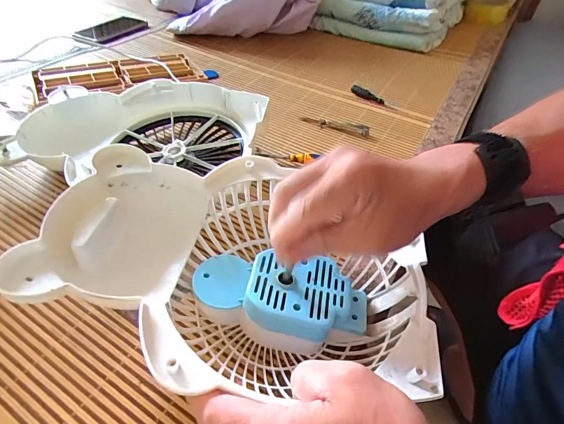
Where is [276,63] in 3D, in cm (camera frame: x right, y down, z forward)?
(-1.3, -32.1, 78.7)

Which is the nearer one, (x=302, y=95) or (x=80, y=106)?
(x=80, y=106)

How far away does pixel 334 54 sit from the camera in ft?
2.796

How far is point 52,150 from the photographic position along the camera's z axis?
492 mm

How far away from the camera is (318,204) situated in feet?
0.841

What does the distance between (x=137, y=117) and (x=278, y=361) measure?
0.399 metres

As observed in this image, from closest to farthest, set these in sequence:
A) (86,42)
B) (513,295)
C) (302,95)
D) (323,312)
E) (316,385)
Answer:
(316,385), (323,312), (513,295), (302,95), (86,42)

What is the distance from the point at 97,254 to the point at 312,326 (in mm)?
186

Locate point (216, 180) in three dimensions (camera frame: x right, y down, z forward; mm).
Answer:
(-63, -30, 353)

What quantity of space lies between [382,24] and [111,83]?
25.41 inches

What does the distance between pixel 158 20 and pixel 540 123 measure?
0.917 meters

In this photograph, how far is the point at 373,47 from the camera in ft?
2.840

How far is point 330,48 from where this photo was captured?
87.8 centimetres

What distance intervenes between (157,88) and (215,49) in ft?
1.098

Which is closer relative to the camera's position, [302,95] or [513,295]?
[513,295]

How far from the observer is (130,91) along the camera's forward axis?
523mm

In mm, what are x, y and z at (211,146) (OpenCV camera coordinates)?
(-95, -87, 490)

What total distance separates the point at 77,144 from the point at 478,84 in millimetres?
750

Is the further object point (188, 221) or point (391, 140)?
point (391, 140)

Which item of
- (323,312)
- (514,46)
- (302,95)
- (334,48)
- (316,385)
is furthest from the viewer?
(514,46)

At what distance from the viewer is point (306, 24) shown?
2.886ft

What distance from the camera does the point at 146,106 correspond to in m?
0.528

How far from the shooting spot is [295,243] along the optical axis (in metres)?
0.271
